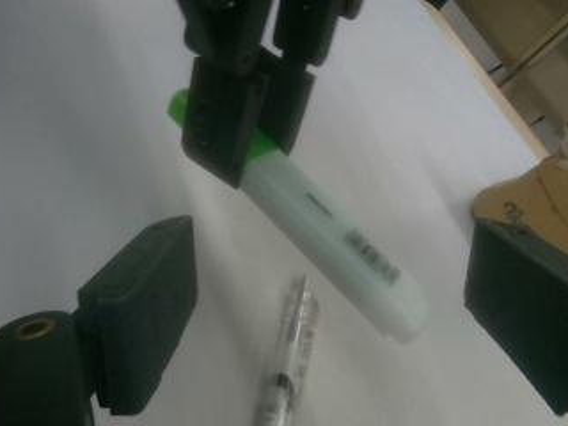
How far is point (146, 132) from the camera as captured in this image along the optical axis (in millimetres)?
212

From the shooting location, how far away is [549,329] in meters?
0.072

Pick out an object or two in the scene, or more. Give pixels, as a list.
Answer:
- clear pen [291,355]

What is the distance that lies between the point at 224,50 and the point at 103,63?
155mm

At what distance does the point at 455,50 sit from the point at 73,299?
0.498 m

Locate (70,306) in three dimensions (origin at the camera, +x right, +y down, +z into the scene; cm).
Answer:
(-8.4, 3.7, 15.4)

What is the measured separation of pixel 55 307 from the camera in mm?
152

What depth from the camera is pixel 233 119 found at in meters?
0.120

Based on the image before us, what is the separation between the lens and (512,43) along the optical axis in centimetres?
146.8

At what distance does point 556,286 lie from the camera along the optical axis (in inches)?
2.78

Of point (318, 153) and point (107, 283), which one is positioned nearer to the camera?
point (107, 283)

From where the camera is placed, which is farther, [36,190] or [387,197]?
[387,197]

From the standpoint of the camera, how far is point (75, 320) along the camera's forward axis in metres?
0.065

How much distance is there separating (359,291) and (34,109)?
177 mm

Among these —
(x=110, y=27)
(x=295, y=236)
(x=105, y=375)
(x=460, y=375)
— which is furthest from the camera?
(x=110, y=27)

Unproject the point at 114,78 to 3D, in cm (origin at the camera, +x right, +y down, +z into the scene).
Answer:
(-9.6, -7.6, 22.1)

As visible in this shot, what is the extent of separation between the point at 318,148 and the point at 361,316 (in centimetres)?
11.8

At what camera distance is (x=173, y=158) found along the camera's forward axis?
0.211 metres
